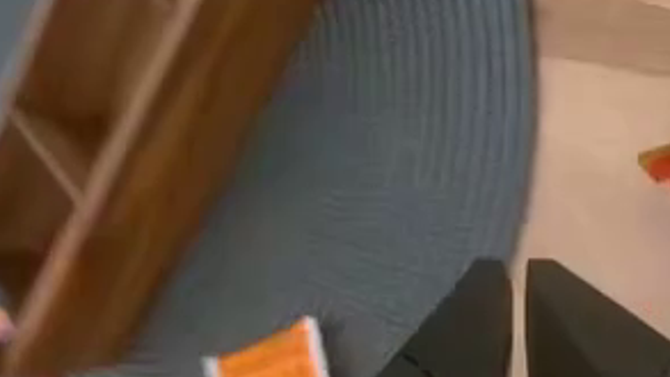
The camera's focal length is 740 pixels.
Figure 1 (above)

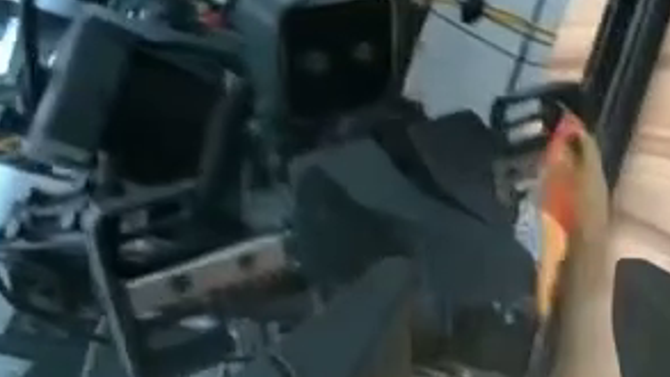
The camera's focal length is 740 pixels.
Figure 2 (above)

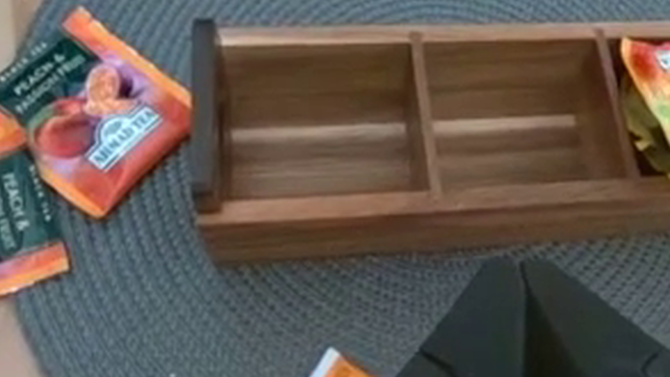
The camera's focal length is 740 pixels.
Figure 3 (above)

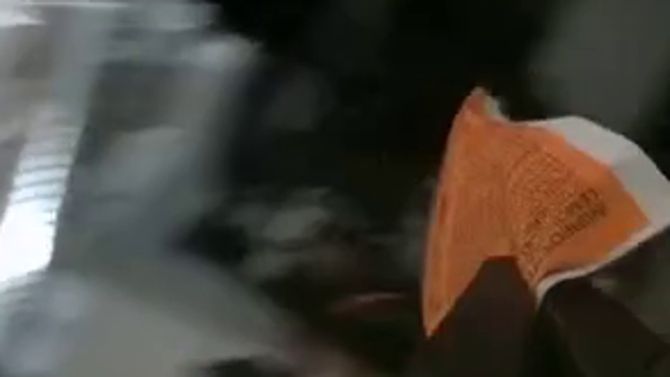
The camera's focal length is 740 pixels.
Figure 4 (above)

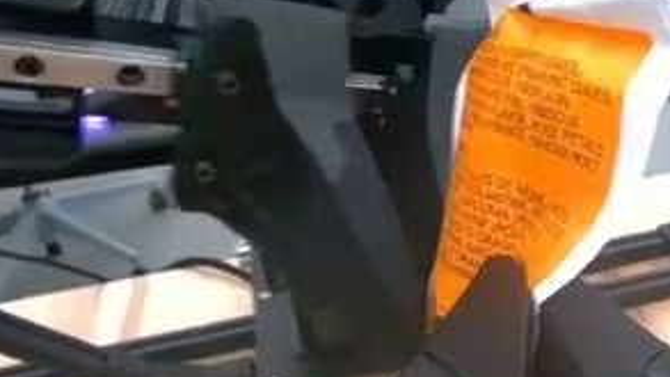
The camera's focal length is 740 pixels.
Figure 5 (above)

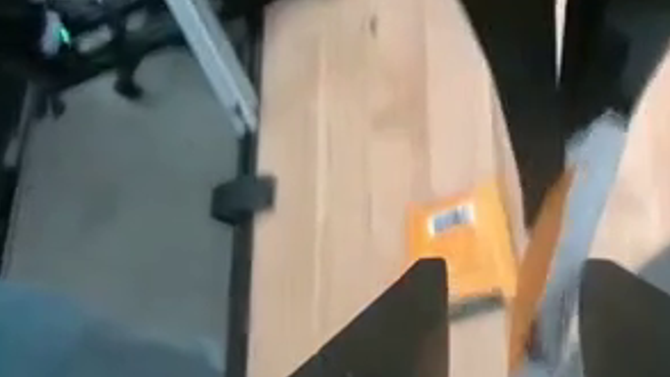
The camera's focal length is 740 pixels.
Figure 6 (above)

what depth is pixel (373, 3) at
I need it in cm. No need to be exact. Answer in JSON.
{"estimate_cm": 54}
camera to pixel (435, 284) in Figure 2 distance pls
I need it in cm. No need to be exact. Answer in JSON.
{"estimate_cm": 20}
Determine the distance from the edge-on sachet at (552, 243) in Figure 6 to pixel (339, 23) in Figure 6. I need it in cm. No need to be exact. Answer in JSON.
{"estimate_cm": 44}
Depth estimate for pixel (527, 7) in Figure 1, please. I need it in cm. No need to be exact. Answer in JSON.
{"estimate_cm": 22}
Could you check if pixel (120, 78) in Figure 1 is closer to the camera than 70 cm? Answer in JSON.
{"estimate": true}
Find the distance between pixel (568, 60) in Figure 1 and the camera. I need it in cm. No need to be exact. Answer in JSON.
{"estimate_cm": 21}
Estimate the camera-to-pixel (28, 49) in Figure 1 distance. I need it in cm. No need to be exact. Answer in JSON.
{"estimate_cm": 30}
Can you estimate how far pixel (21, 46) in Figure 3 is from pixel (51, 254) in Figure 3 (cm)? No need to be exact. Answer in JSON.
{"estimate_cm": 10}
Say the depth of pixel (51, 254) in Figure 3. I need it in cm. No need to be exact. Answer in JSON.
{"estimate_cm": 30}
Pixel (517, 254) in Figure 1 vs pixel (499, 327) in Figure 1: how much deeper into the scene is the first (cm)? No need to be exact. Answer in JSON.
{"estimate_cm": 14}
